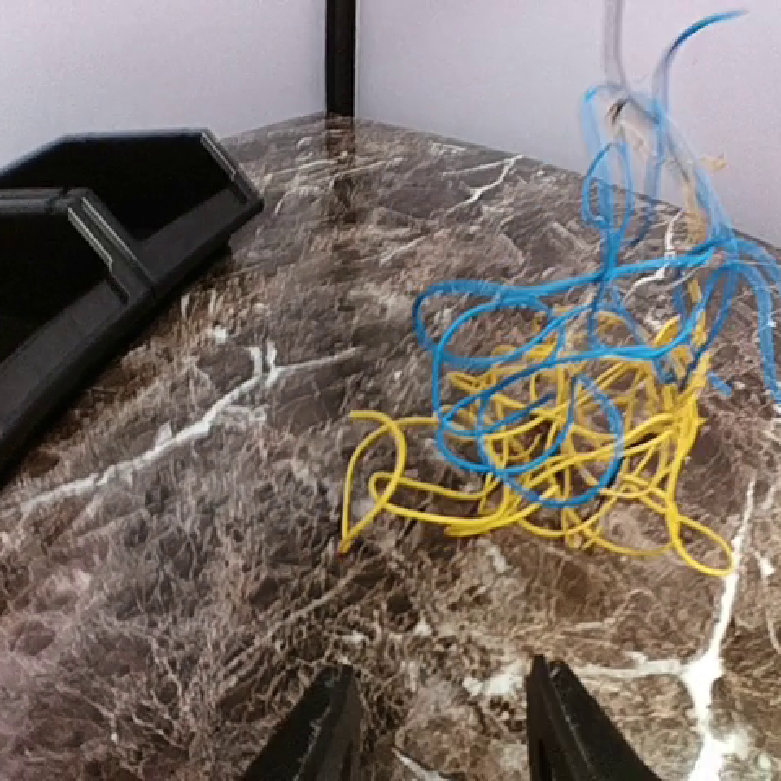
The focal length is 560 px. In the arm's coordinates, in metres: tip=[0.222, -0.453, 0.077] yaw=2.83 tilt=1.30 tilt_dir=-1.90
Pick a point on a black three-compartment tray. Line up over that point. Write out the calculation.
Black three-compartment tray: at (51, 256)
Spot straight below the gripper: (430, 763)
Gap right in the image: about -0.201 m
Gap up in the image: about 0.194 m
Image right, in the arm's axes = (cos(yaw), sin(yaw)) = (cos(2.83), sin(2.83)) = (-0.952, 0.307)
Image up, in the arm's axes = (-sin(yaw), cos(yaw)) = (-0.307, -0.952)
Move = gap right * image right + gap up * image up = -0.201 * (-0.952, 0.307) + 0.194 * (-0.307, -0.952) = (0.132, -0.246) m
New position = tip + move = (0.222, -0.453) + (0.132, -0.246) = (0.354, -0.699) m
Length of the move = sqrt(0.132^2 + (-0.246)^2) = 0.279 m
Lined up to begin with (within 0.02 m)? 0.279 >= 0.02, so no
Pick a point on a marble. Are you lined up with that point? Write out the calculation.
Marble: at (148, 594)
Spot straight below the gripper: (430, 763)
Gap right in the image: about -0.098 m
Gap up in the image: about 0.048 m
Image right, in the arm's axes = (cos(yaw), sin(yaw)) = (cos(2.83), sin(2.83)) = (-0.952, 0.307)
Image up, in the arm's axes = (-sin(yaw), cos(yaw)) = (-0.307, -0.952)
Move = gap right * image right + gap up * image up = -0.098 * (-0.952, 0.307) + 0.048 * (-0.307, -0.952) = (0.079, -0.076) m
New position = tip + move = (0.222, -0.453) + (0.079, -0.076) = (0.301, -0.529) m
Length of the move = sqrt(0.079^2 + (-0.076)^2) = 0.110 m
Lined up (within 0.02 m)? 0.110 >= 0.02, so no
